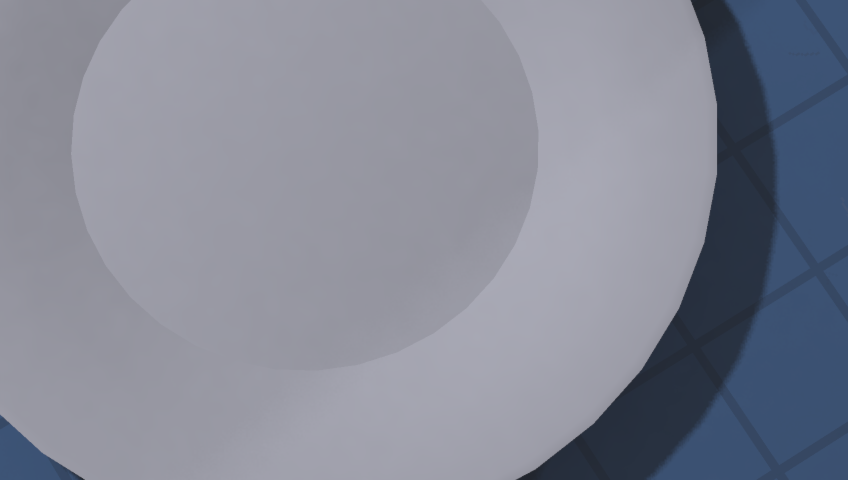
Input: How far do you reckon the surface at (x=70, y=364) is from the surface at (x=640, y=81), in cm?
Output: approximately 18.3 centimeters
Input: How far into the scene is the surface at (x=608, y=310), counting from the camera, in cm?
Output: approximately 74.3 centimeters
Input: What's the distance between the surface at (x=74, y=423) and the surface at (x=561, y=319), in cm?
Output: approximately 14.0 centimeters
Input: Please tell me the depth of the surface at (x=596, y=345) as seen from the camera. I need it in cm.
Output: approximately 73.9 centimeters
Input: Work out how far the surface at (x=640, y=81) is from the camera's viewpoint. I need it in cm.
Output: approximately 76.2 centimeters
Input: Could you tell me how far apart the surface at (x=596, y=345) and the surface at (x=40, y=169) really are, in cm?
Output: approximately 16.8 centimeters
